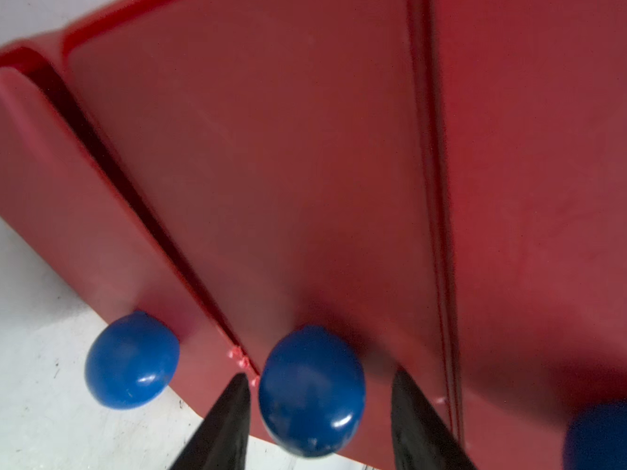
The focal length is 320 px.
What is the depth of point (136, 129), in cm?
6.9
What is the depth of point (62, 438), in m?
0.131
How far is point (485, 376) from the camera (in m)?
0.078
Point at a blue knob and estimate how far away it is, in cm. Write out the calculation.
Position in the image: (135, 351)
Edges: (101, 333), (160, 392)
Size in pixels = √((160 - 101)² + (392 - 333)²) = 83 px
True size ≈ 2.9 cm
Depth = focal length · true size / size in pixels = 320 · 2.9 / 83 = 11.2 cm
